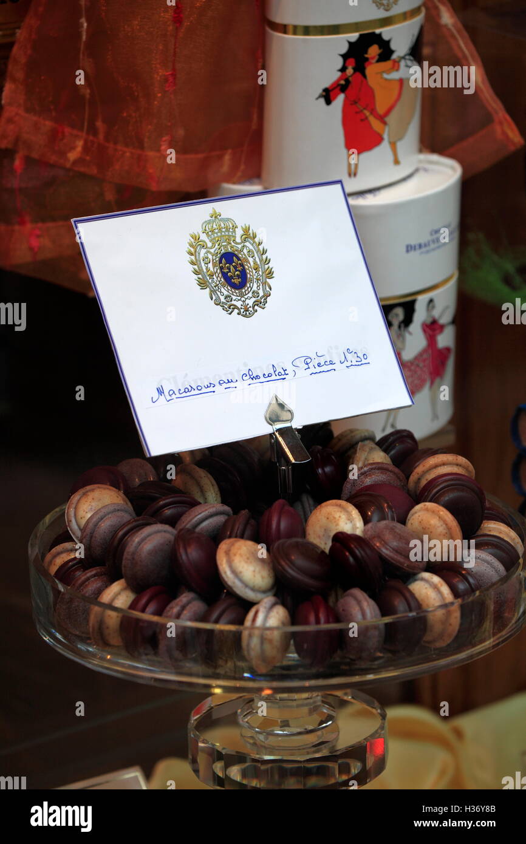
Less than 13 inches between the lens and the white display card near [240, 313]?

No

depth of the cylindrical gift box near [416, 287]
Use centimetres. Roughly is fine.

Approximately 92 centimetres

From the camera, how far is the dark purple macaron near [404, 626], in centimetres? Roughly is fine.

Approximately 62 centimetres

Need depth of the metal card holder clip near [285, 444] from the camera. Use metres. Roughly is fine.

Approximately 0.70 metres

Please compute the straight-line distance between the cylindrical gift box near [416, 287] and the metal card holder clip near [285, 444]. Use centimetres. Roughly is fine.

Approximately 26 centimetres

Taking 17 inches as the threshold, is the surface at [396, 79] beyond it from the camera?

Yes

